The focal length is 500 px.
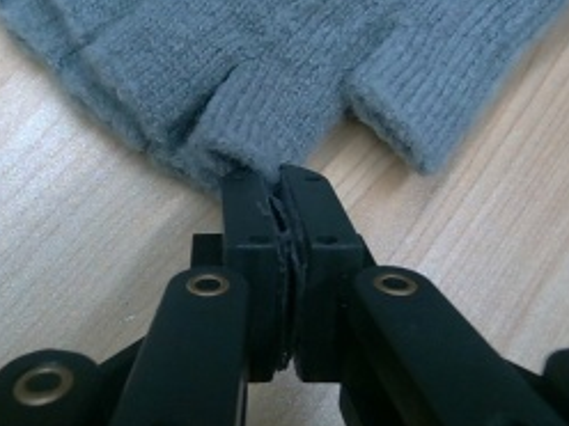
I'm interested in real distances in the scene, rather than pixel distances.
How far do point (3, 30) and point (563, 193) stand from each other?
143 millimetres

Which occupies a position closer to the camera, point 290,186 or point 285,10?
point 290,186

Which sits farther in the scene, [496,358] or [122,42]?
[122,42]

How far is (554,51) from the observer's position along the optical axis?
14.3 centimetres

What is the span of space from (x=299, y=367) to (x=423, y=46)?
82mm

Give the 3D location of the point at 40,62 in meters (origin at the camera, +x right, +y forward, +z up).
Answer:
(-0.058, 0.113, 0.036)

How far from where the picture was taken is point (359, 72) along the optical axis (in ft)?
0.386

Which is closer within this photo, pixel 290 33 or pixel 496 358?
pixel 496 358

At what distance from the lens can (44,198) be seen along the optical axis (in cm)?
10.4

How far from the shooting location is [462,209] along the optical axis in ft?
0.406

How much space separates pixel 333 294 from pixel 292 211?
18 millimetres

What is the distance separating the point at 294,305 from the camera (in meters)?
0.083

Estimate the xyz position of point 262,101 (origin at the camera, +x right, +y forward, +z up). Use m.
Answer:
(-0.005, 0.102, 0.023)

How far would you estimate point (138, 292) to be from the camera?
0.103 m

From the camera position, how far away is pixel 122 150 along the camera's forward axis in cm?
11.1

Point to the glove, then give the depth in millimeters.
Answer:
(267, 46), 111 millimeters

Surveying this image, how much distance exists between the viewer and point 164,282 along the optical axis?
10.5cm

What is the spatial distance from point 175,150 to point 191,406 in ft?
0.216
